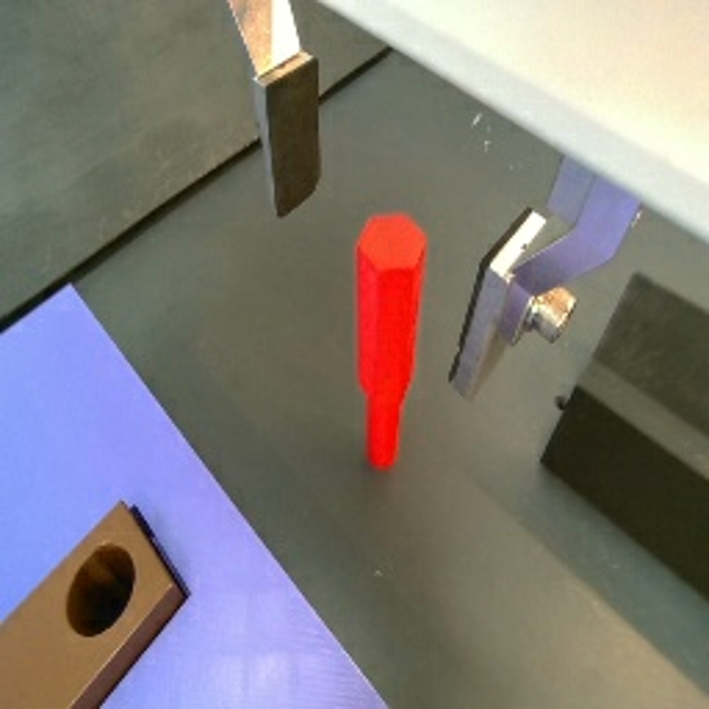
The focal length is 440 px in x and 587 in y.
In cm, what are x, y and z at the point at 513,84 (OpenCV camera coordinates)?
(2.6, -3.2, 6.8)

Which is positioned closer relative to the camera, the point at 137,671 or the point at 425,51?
the point at 425,51

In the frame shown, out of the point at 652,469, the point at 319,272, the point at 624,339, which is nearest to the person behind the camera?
the point at 652,469

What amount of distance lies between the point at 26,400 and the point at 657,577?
10.41 inches

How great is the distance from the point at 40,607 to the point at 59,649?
0.012 meters

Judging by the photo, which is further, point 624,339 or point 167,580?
point 624,339

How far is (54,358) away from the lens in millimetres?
179

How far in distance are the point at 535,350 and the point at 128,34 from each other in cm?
30.9

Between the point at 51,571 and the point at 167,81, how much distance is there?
0.890 ft

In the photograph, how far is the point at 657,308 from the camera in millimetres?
214

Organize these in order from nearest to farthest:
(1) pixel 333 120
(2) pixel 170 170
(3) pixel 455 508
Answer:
(3) pixel 455 508 < (2) pixel 170 170 < (1) pixel 333 120

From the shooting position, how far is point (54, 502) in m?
0.148

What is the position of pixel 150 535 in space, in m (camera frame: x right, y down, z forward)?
(-0.064, 0.044, 0.141)

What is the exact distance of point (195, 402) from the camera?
232 mm

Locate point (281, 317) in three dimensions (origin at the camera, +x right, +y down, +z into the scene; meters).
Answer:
(-0.039, -0.018, 0.261)

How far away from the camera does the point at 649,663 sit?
0.166 meters

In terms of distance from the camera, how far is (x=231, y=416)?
22.7 cm

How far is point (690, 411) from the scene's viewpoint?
0.208m

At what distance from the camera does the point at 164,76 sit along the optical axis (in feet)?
1.012

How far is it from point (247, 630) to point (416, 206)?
24.5 centimetres

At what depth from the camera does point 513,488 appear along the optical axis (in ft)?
0.667

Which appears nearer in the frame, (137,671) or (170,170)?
(137,671)

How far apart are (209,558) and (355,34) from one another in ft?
1.257
